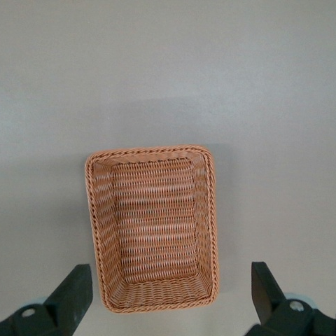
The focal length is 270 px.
distance, fingertips to the basket located at column 104, row 231	416 mm.
